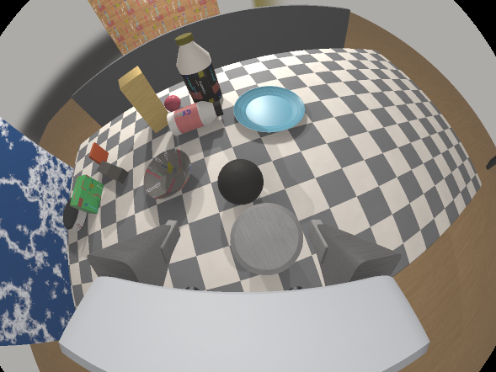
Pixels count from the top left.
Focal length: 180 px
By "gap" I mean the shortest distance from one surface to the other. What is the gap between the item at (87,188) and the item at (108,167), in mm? 22 mm
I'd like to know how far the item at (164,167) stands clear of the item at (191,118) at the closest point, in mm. 41 mm
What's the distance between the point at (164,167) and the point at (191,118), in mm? 105 mm
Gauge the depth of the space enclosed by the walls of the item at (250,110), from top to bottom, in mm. 10 mm
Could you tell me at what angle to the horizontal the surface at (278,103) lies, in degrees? 0 deg
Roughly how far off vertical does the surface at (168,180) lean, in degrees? 90 deg
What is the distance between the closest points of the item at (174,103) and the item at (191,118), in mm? 39 mm
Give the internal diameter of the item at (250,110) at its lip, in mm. 138 mm
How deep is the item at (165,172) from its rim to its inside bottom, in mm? 25 mm
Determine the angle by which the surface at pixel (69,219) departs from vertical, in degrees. 88 deg
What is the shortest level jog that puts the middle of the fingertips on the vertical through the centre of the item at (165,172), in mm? 190 mm
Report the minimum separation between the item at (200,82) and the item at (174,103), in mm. 35 mm
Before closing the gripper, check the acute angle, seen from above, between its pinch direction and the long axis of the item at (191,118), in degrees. 13 deg
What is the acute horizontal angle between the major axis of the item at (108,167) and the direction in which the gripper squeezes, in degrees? 22 deg
